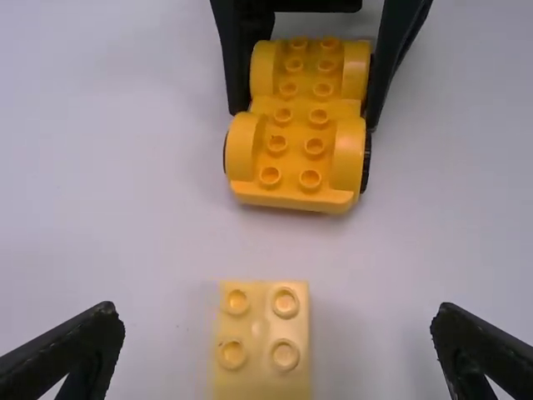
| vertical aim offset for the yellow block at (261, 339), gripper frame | 0.5 inches down. |
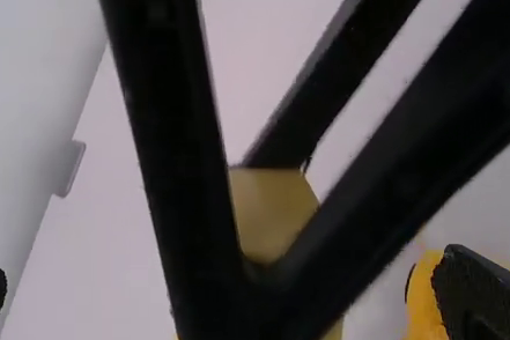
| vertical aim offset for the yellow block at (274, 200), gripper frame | 1.0 inches up. |
